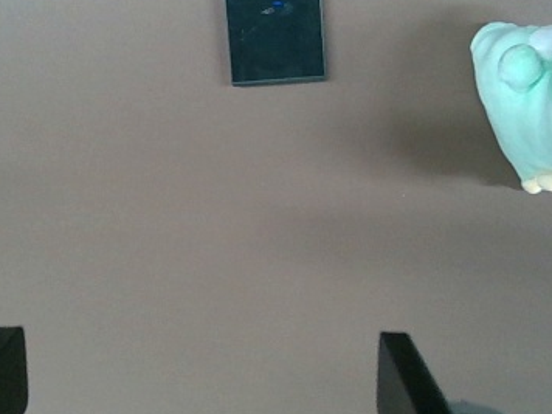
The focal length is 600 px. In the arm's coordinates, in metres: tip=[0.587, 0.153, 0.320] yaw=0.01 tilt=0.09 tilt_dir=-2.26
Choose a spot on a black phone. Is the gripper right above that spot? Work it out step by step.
Black phone: at (272, 5)
Spot straight below the gripper: (253, 128)
Offset right in the picture ≈ 0.016 m
Offset up in the picture ≈ 0.096 m
Picture right, in the arm's axes = (cos(yaw), sin(yaw)) = (cos(0.01), sin(0.01)) = (1.000, 0.010)
Picture up, in the arm's axes = (-sin(yaw), cos(yaw)) = (-0.010, 1.000)
Move = offset right · picture right + offset up · picture up = 0.016 · (1.000, 0.010) + 0.096 · (-0.010, 1.000) = (0.015, 0.096) m
New position = tip + move = (0.587, 0.153) + (0.015, 0.096) = (0.602, 0.249) m
Distance to move = √(0.015² + 0.096²) = 0.097 m
Lined up (within 0.02 m)? 0.097 ≥ 0.02, so no
